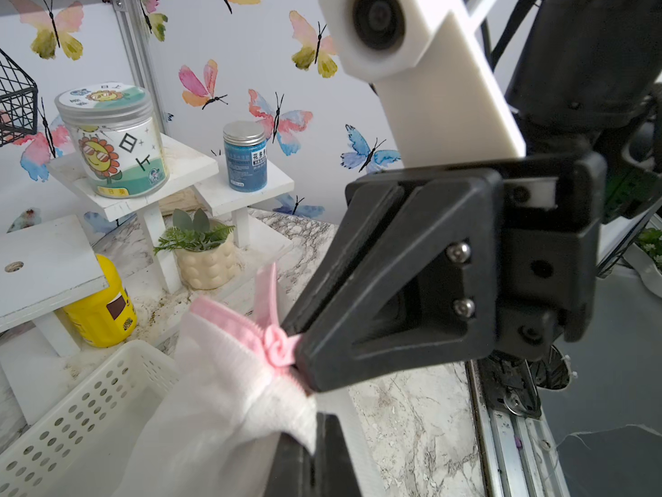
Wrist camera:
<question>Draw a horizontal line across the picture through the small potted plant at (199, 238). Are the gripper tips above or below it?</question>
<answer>below</answer>
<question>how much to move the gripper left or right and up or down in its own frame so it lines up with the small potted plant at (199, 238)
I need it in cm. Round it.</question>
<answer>17 cm to the left; 10 cm down</answer>
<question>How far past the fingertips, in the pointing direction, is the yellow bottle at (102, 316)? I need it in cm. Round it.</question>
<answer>about 26 cm</answer>
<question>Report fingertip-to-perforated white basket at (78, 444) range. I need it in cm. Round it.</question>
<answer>about 39 cm</answer>
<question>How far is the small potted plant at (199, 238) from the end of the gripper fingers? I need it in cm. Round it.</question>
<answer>about 42 cm</answer>
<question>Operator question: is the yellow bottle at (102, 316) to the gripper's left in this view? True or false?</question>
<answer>true</answer>
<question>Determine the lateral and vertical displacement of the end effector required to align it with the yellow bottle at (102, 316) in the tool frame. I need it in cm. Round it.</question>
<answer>27 cm to the left; 16 cm down</answer>
